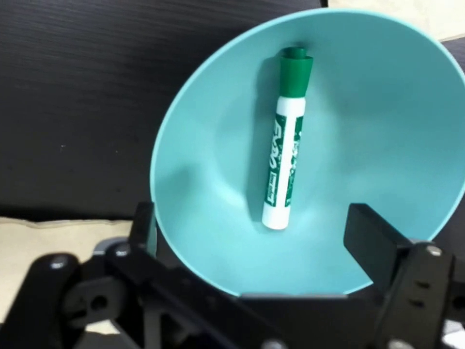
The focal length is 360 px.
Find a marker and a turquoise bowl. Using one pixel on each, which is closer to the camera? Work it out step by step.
Marker: pixel (297, 62), depth ≈ 19.5 cm
Turquoise bowl: pixel (387, 148), depth ≈ 23.3 cm
Compare the depths: 19.5 < 23.3
Closer to the camera: marker
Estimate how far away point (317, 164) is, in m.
0.253
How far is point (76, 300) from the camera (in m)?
0.106
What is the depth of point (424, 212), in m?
0.215
